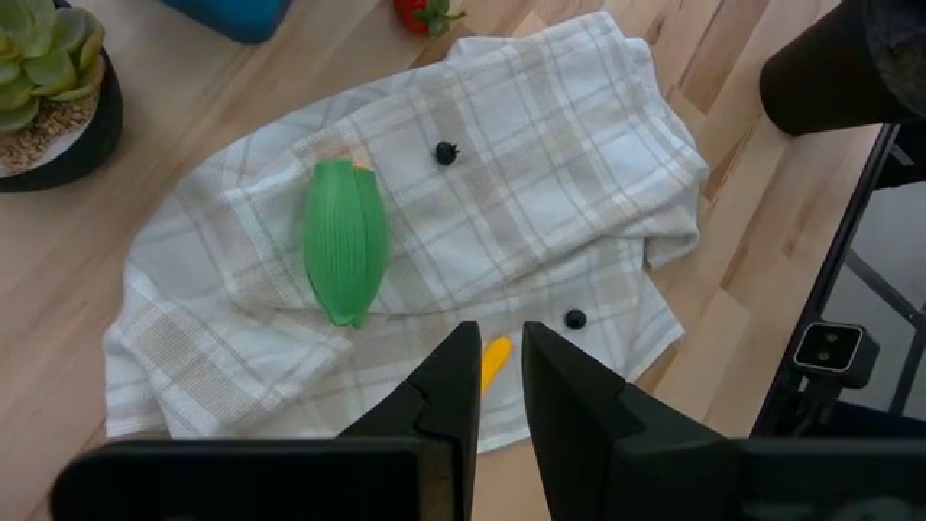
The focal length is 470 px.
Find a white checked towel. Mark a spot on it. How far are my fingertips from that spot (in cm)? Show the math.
Where the fingertips would meet: at (509, 346), depth ≈ 11.0 cm
White checked towel: at (531, 225), depth ≈ 32.9 cm
Forward = object depth − fingertip depth = 32.9 − 11.0 = 21.9 cm
Right of the fingertips ≈ 3.6 cm
Down from the fingertips ≈ -4.7 cm
Distance = √(forward² + right² + down²) = √(21.9² + 3.6² + (-4.7)²) = 22.7 cm
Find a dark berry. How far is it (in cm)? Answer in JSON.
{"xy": [444, 152], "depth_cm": 29.8}
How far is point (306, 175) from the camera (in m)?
0.268
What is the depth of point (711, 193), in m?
0.406
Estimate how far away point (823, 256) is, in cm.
44.5
